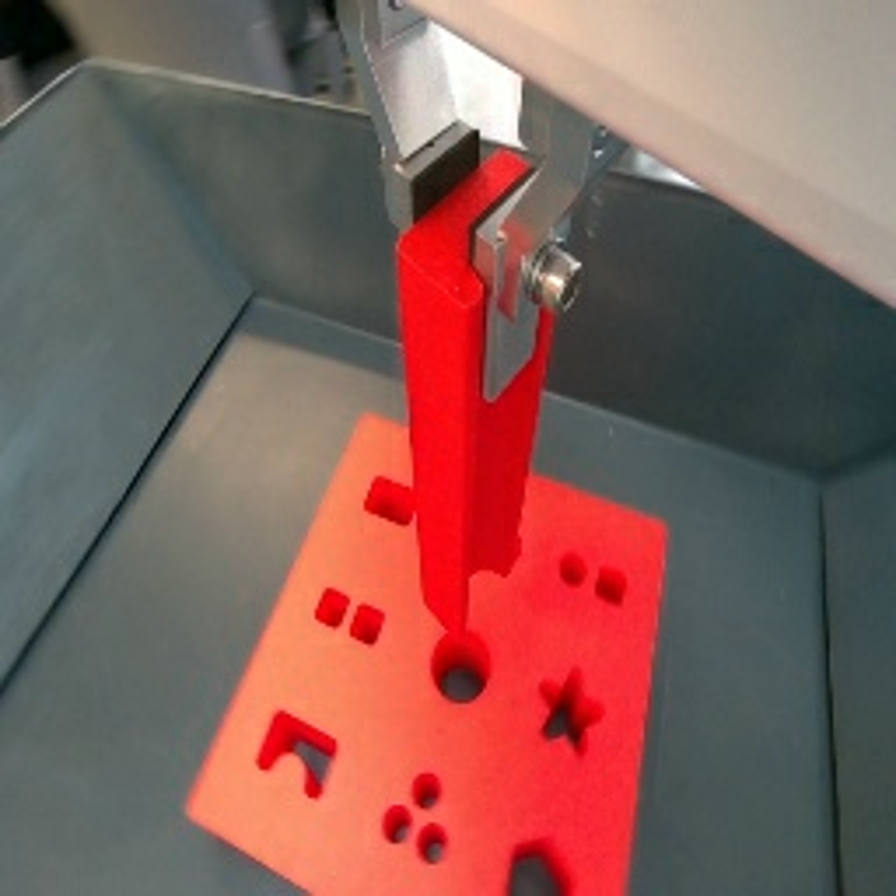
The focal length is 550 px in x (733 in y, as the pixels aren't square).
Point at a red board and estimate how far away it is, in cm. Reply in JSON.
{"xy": [341, 764], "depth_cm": 30.4}
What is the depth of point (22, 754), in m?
0.36
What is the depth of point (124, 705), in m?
0.37
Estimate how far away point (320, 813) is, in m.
0.29
